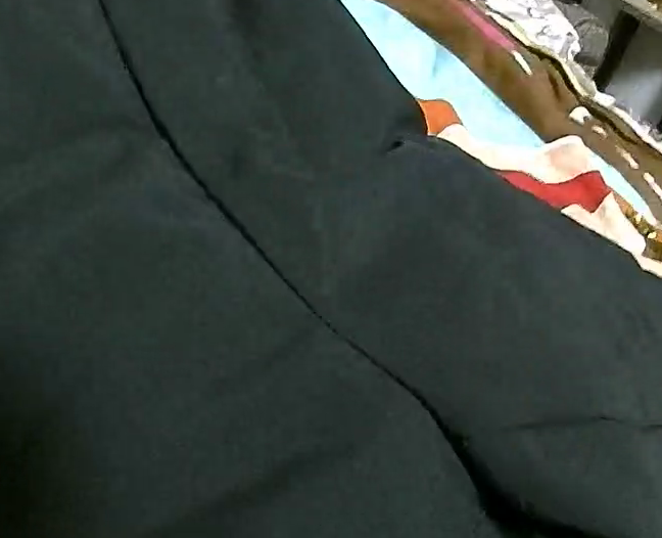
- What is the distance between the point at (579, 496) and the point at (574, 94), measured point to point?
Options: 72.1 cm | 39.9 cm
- 72.1 cm
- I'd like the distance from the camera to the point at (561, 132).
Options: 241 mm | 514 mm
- 514 mm
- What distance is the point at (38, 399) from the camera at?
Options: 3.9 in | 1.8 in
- 3.9 in
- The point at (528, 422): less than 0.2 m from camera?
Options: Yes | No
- Yes
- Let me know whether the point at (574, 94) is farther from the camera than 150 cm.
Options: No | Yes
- No
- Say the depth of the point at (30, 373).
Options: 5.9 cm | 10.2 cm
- 10.2 cm
